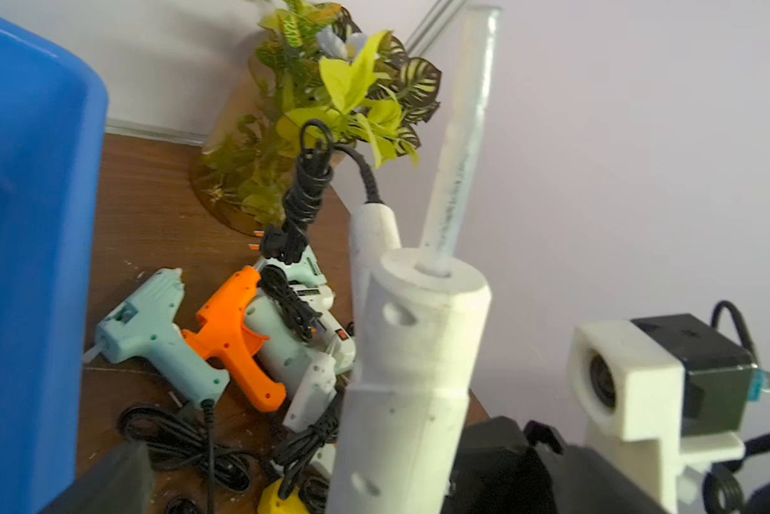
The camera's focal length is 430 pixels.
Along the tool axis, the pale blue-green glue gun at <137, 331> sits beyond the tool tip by 204mm.
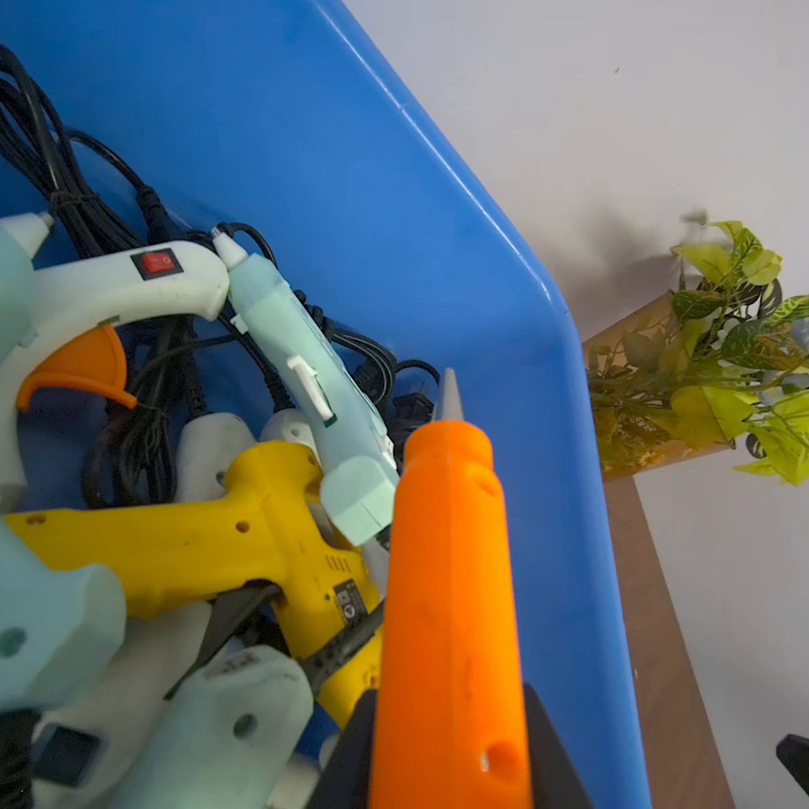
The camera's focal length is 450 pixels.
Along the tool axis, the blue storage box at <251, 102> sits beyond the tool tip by 190mm.
